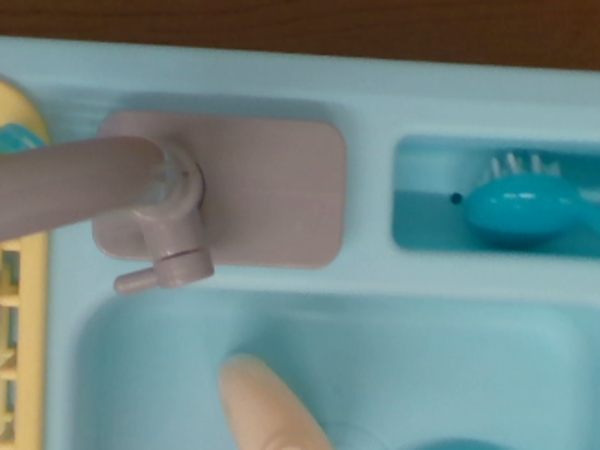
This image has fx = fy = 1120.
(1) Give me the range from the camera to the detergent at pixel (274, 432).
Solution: 36.3cm.
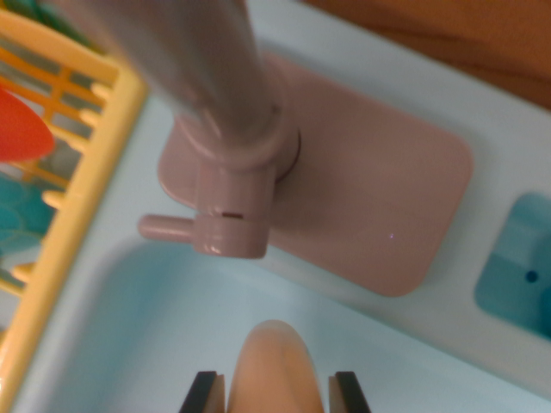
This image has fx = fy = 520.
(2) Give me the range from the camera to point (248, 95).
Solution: 9.1cm.
